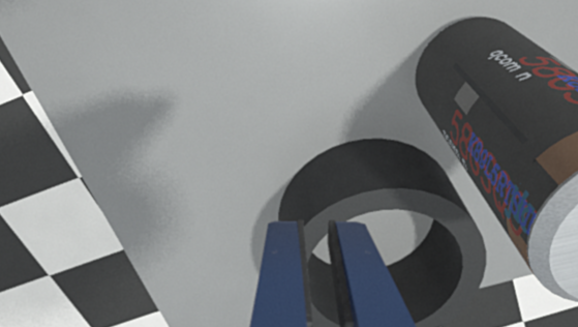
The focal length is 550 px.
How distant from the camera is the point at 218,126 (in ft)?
0.90

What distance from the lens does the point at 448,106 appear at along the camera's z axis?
0.713ft

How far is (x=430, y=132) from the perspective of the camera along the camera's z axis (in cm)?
28.3

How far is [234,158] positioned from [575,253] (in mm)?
172

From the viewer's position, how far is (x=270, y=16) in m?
0.25

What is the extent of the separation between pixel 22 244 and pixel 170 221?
0.08 metres

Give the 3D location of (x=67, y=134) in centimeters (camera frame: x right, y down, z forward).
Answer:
(-11.0, -1.5, 27.2)

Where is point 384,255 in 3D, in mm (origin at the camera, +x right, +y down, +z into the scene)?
(55, 53, 321)

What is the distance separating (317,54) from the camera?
10.18 inches

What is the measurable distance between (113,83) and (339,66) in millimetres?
108

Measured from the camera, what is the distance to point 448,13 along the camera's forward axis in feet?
0.83

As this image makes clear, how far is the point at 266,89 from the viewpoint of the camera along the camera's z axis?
26.6 cm

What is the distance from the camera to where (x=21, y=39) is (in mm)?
248
